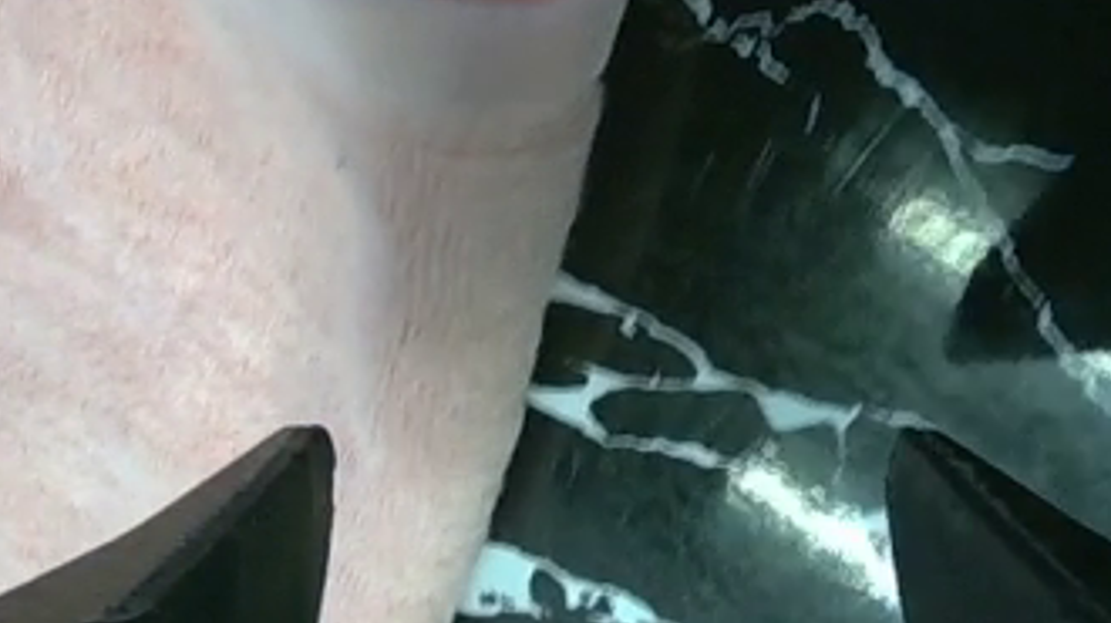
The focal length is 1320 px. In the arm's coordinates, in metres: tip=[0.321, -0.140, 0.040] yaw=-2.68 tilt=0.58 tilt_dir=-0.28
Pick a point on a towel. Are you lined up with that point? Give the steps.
Towel: pixel (119, 102)
Where the gripper would land: (711, 334)
Gap right in the picture ≈ -0.089 m
Gap up in the picture ≈ 0.022 m
Picture right, in the arm's axes = (cos(yaw), sin(yaw)) = (cos(-2.68), sin(-2.68)) = (-0.895, -0.445)
Picture up, in the arm's axes = (-sin(yaw), cos(yaw)) = (0.445, -0.895)
Move = gap right × picture right + gap up × picture up = -0.089 × (-0.895, -0.445) + 0.022 × (0.445, -0.895) = (0.089, 0.020) m
New position = tip + move = (0.321, -0.140) + (0.089, 0.020) = (0.410, -0.120) m
Distance to move = √(0.089² + 0.020²) = 0.091 m
Lined up (within 0.02 m)? 0.091 ≥ 0.02, so no
